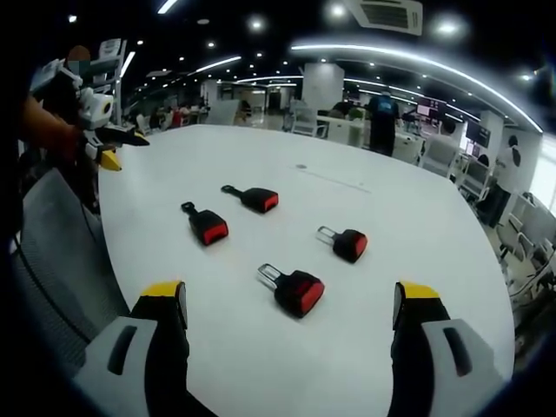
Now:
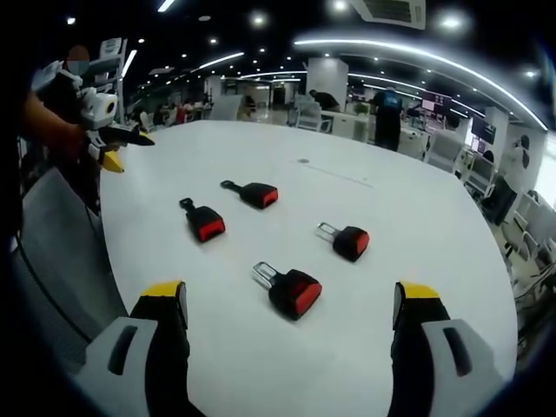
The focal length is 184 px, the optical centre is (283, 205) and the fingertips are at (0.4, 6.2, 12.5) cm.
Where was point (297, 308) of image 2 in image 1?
[302, 307]
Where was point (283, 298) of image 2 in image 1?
[289, 297]
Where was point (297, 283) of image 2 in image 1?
[301, 283]
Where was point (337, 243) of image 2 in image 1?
[337, 246]
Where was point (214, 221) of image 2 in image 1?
[217, 225]
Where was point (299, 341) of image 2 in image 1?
[300, 341]
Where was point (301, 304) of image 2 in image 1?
[305, 303]
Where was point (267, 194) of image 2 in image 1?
[268, 198]
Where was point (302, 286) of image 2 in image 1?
[306, 286]
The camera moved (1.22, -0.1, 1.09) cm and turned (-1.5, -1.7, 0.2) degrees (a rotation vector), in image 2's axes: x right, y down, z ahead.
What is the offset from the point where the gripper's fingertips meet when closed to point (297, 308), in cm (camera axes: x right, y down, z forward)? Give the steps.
Same point in image 1: (302, 307)
Lens distortion: large, but it mostly cancels out here
With the camera's turn undone = (302, 307) rotated by (1.5, 1.7, -0.2) degrees = (308, 301)
Parallax in x = 308 - 297 = 11 px
Pixels from centre = 308 - 283 = 25 px
Depth = (focal length × move right - pixels from centre × move ahead) / parallax = (184 × 1.22 - 25 × 1.09) / 11 = (224.48 - 27.25) / 11 = 197.23 / 11 = 17.9 cm
Right of the camera ≈ 1.5 cm
Down from the camera ≈ 11.3 cm
From the fingertips = (right, down, depth) - fingertips = (1.5, 11.3, 17.9) - (0.4, 6.2, 12.5) = (1.1, 5.1, 5.4) cm
Between the fingers? no
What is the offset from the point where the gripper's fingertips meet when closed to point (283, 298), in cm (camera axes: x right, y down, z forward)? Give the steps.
Same point in image 1: (289, 297)
Lens distortion: small
With the camera's turn undone = (289, 297) rotated by (1.5, 1.7, -0.2) degrees = (295, 291)
Parallax in x = 295 - 283 = 12 px
Pixels from centre = 295 - 283 = 12 px
Depth = (focal length × move right - pixels from centre × move ahead) / parallax = (184 × 1.22 - 12 × 1.09) / 12 = (224.48 - 13.08) / 12 = 211.4 / 12 = 17.6 cm
Right of the camera ≈ 0.0 cm
Down from the camera ≈ 9.7 cm
From the fingertips = (right, down, depth) - fingertips = (0.0, 9.7, 17.6) - (0.4, 6.2, 12.5) = (-0.4, 3.5, 5.1) cm
Between the fingers? no
